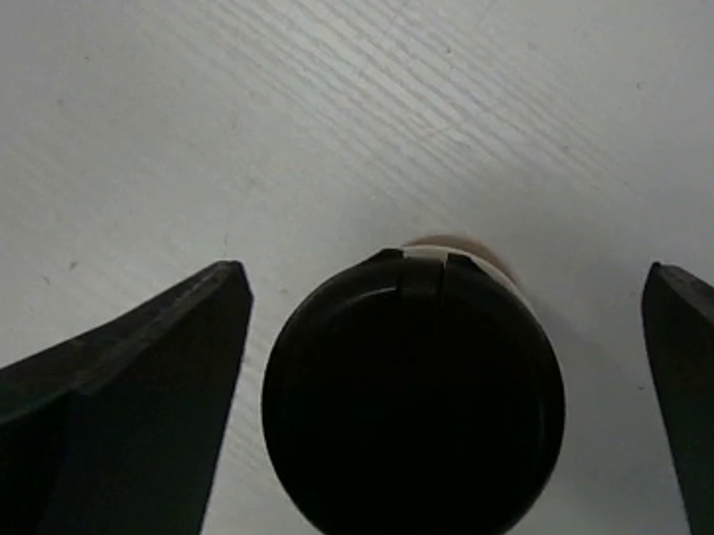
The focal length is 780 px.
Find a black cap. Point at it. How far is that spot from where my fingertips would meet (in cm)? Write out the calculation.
Where the fingertips would meet: pixel (441, 279), depth: about 14.9 cm
Black cap: pixel (415, 401), depth: about 10.5 cm
Forward = object depth - fingertip depth = 10.5 - 14.9 = -4.4 cm
Right of the fingertips: about -0.4 cm
Down from the fingertips: about 1.0 cm
Straight-line distance = sqrt(forward^2 + right^2 + down^2) = sqrt((-4.4)^2 + (-0.4)^2 + 1.0^2) = 4.5 cm
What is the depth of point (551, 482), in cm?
20.0
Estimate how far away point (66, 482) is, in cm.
8.2
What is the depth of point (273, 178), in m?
0.20
